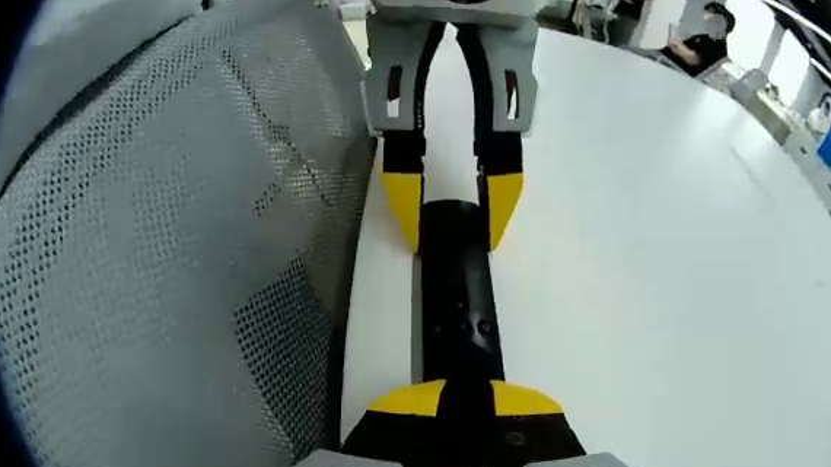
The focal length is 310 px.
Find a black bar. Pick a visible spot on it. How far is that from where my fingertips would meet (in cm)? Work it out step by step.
Where the fingertips would meet: at (485, 359), depth: about 12.8 cm
Black bar: at (461, 340), depth: about 14.1 cm
Forward = object depth - fingertip depth = 14.1 - 12.8 = 1.3 cm
Right of the fingertips: about -1.1 cm
Down from the fingertips: about -0.4 cm
Total distance = sqrt(forward^2 + right^2 + down^2) = sqrt(1.3^2 + (-1.1)^2 + (-0.4)^2) = 1.7 cm
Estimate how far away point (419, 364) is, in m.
0.14
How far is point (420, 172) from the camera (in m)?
0.16
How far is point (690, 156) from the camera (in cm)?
32.1
